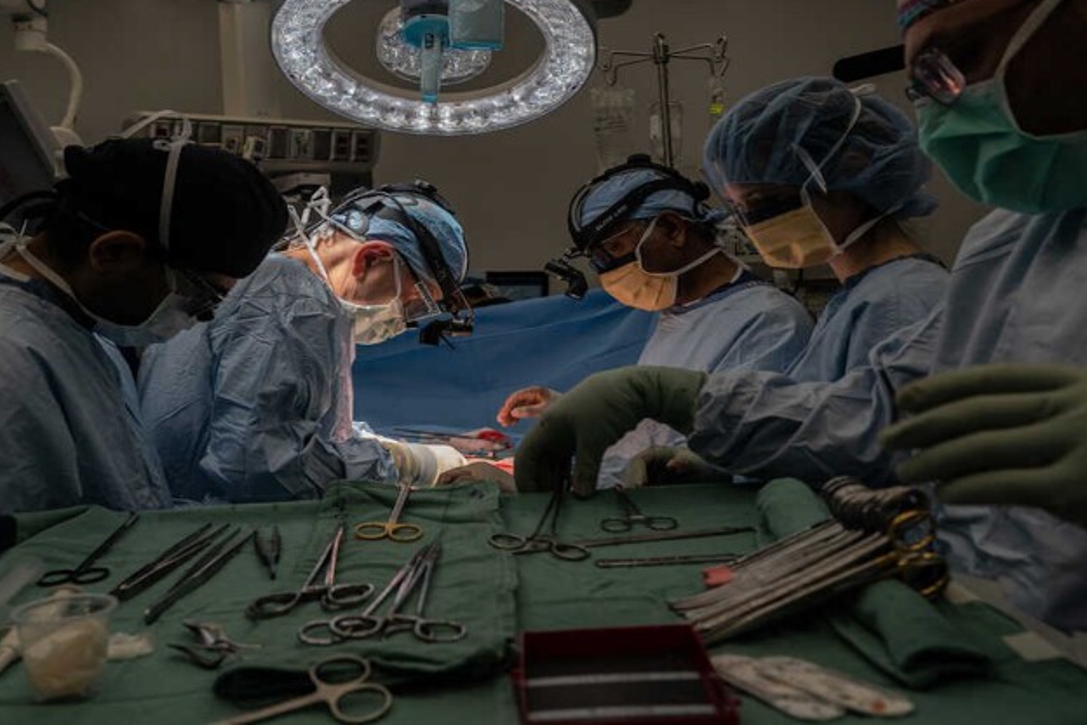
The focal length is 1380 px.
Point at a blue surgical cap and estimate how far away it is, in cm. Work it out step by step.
Pixel: (824, 142)
Edges: (713, 128), (931, 164)
Size in the image = sqrt((931 - 713)^2 + (164 - 128)^2) = 221 px
Actual size ≈ 26.1 cm
Depth = focal length * actual size / size in the image = 1380 * 26.1 / 221 = 163.0 cm
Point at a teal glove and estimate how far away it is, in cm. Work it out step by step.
Pixel: (603, 422)
Edges: (516, 471), (701, 372)
Size in the image = sqrt((701 - 516)^2 + (471 - 372)^2) = 210 px
Actual size ≈ 19.4 cm
Depth = focal length * actual size / size in the image = 1380 * 19.4 / 210 = 127.5 cm
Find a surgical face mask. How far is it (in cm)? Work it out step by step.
Pixel: (140, 332)
Edges: (16, 250), (195, 323)
Size in the image = sqrt((195 - 16)^2 + (323 - 250)^2) = 193 px
Actual size ≈ 20.3 cm
Depth = focal length * actual size / size in the image = 1380 * 20.3 / 193 = 145.2 cm
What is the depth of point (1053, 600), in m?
0.932
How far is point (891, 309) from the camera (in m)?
1.469
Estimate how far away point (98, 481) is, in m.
1.318
